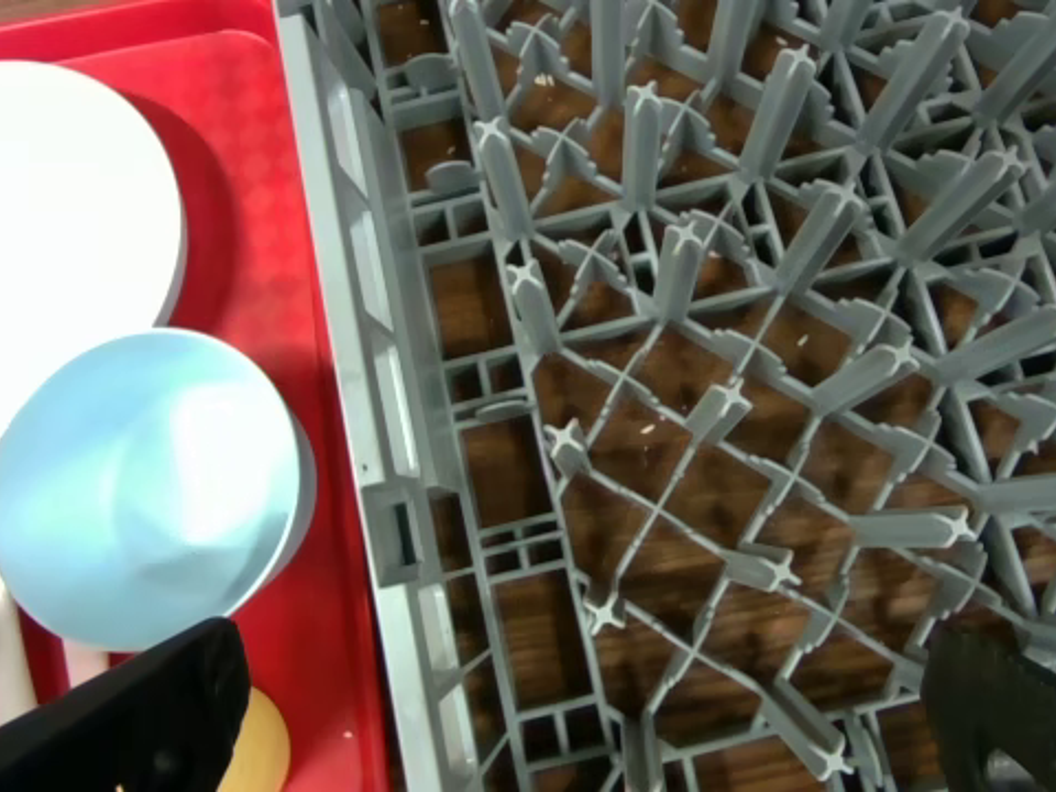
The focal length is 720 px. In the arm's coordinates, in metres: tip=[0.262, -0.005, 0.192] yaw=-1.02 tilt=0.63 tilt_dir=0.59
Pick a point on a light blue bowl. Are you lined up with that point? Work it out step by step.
Light blue bowl: pixel (155, 480)
Spot straight below the gripper: (598, 577)
Offset right in the picture ≈ -0.190 m
Offset up in the picture ≈ 0.037 m
Picture right, in the arm's axes = (cos(yaw), sin(yaw)) = (cos(-1.02), sin(-1.02)) = (0.523, -0.852)
Picture up, in the arm's axes = (-sin(yaw), cos(yaw)) = (0.852, 0.523)
Move = offset right * picture right + offset up * picture up = -0.190 * (0.523, -0.852) + 0.037 * (0.852, 0.523) = (-0.068, 0.181) m
Goal = tip + move = (0.262, -0.005) + (-0.068, 0.181) = (0.194, 0.176) m
Distance to move = sqrt((-0.068)^2 + 0.181^2) = 0.193 m
Lined up (within 0.02 m)? 0.193 >= 0.02, so no
